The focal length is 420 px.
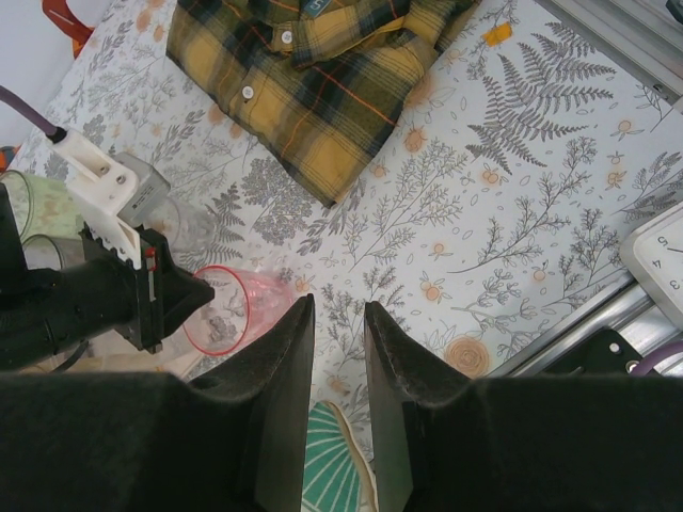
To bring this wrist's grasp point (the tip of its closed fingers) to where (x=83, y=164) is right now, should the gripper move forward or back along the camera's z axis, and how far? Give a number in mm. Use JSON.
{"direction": "forward", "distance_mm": 135}

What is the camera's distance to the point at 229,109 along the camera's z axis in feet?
1.531

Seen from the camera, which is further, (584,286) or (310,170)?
(310,170)

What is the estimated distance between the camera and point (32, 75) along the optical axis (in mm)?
644

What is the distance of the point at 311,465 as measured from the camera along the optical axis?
1.071ft

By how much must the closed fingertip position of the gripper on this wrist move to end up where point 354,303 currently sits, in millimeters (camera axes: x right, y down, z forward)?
(13, 31, 277)

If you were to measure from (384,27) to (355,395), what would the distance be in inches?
14.22

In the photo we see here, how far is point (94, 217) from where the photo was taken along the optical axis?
297 mm

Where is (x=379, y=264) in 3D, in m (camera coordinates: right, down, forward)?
(0.035, 0.010, 0.417)

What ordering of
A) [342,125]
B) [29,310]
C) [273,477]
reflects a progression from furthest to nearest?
[342,125] > [29,310] > [273,477]

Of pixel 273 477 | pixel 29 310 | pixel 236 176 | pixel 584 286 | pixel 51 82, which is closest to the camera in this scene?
pixel 273 477

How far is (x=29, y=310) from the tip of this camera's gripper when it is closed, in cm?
23.5

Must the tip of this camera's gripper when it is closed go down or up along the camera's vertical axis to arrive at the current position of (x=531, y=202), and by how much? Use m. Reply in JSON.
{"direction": "up", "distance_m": 0.064}

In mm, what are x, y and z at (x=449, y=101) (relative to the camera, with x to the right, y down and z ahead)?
(100, -144, 394)

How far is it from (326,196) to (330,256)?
64 mm

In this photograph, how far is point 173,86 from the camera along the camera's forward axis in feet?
1.792

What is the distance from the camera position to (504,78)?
1.228ft

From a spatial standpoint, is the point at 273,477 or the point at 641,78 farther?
the point at 641,78

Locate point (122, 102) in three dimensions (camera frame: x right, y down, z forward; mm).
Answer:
(-313, -214, 587)

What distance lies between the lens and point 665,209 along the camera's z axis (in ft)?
1.052

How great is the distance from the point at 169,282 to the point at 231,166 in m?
0.196

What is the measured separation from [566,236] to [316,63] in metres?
0.287

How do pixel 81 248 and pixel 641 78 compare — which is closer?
pixel 641 78

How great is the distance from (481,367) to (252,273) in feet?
0.853

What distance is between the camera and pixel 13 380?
0.036 m

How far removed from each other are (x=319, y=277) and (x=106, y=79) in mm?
453

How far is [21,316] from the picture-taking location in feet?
0.868
